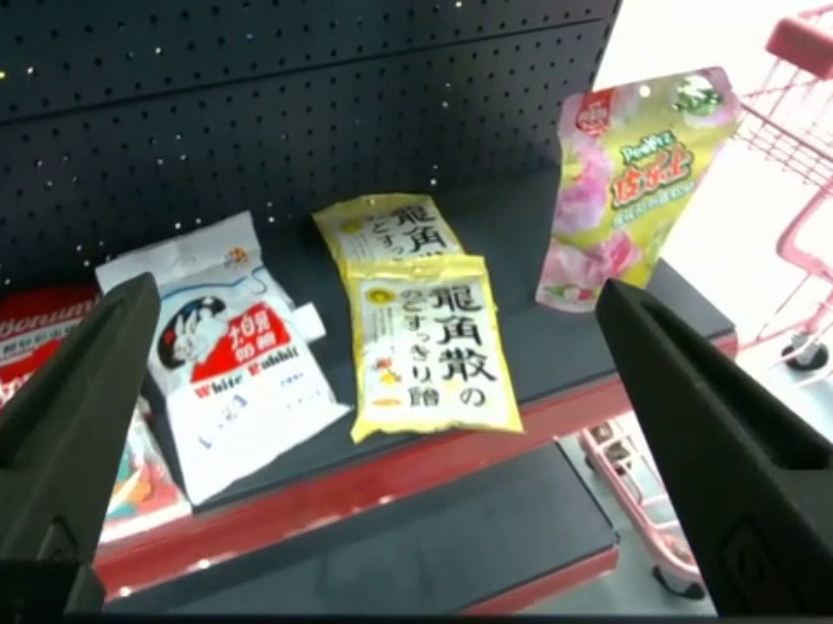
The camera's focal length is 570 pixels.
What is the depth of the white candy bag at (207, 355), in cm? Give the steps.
Actual size ≈ 12.1 cm
Edges: (157, 381), (294, 312)
Size in pixels = sqrt((294 - 157)^2 + (381 - 312)^2) = 153 px
Depth = focal length * actual size / size in pixels = 570 * 12.1 / 153 = 45.1 cm
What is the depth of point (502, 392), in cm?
44.6
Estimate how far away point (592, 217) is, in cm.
46.1
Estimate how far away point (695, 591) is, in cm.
79.1
